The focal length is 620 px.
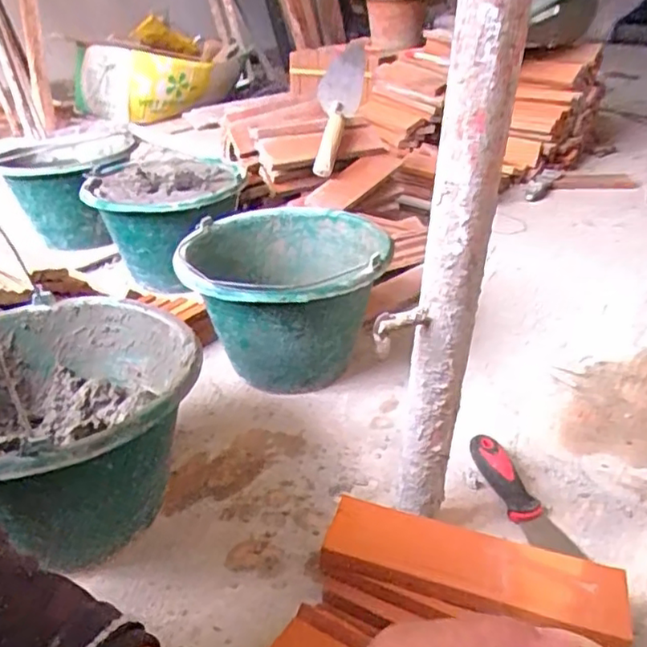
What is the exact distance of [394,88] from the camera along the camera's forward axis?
1.655 m

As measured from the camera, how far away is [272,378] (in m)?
0.784

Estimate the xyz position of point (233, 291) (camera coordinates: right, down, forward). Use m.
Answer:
(-0.098, -0.035, 0.678)

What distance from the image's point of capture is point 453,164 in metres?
0.395

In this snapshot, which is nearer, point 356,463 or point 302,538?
point 302,538

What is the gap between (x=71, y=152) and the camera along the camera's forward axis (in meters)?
1.265

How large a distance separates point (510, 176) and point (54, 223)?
3.295 ft

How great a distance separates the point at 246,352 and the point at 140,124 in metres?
1.565

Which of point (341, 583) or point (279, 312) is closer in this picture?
point (341, 583)

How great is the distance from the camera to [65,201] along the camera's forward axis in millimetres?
1139

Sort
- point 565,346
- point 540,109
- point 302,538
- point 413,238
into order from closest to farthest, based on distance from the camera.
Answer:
point 302,538 < point 565,346 < point 413,238 < point 540,109

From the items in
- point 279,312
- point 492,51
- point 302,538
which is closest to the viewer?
point 492,51

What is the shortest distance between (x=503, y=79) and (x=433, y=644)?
0.999 feet

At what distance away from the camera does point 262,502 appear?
0.644m

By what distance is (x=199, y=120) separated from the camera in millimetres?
2152

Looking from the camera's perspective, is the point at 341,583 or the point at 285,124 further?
the point at 285,124

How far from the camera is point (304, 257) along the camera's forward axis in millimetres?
902

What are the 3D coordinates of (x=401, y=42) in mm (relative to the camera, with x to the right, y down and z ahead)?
(252, -902, 2000)

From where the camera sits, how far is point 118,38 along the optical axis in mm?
2196

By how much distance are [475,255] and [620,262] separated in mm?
830

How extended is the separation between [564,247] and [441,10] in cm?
168.1

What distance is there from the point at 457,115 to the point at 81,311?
0.463m

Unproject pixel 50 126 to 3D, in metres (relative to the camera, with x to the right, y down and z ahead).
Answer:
(-0.808, -0.583, 1.840)
